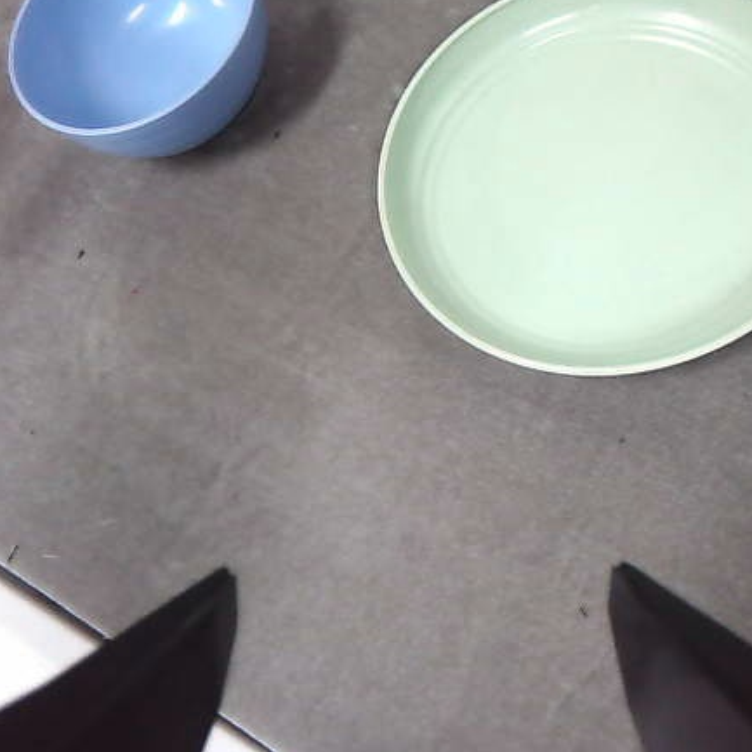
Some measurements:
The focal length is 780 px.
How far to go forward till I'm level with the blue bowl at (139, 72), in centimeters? 37.0 centimeters
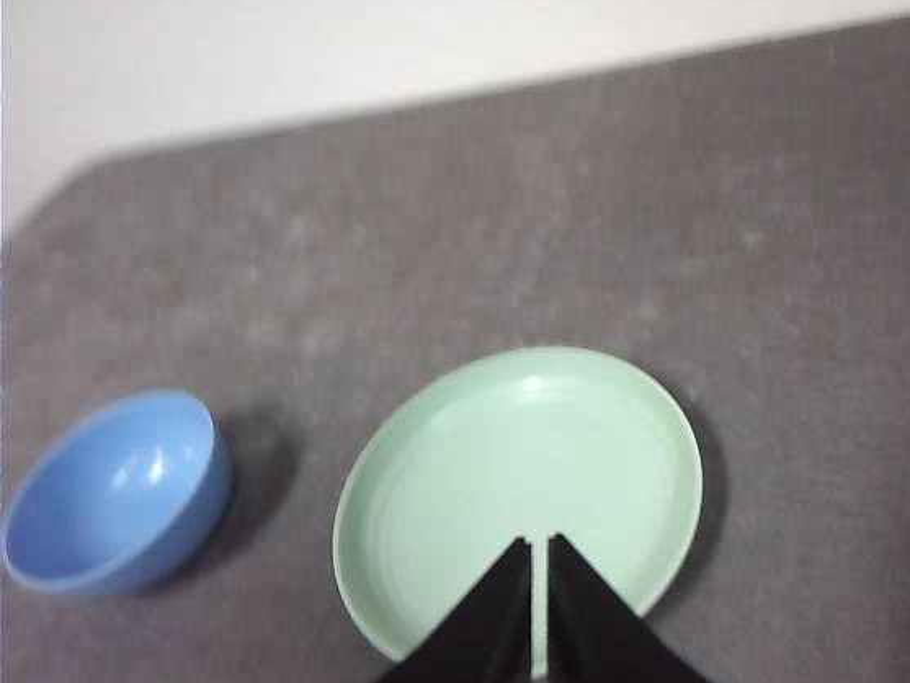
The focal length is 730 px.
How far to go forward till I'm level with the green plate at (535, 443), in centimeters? 28.6 centimeters
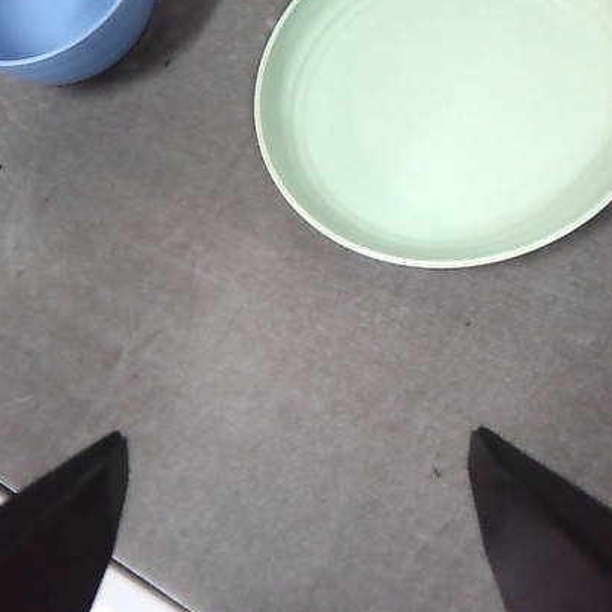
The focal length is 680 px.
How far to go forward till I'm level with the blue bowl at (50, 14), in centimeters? 36.9 centimeters
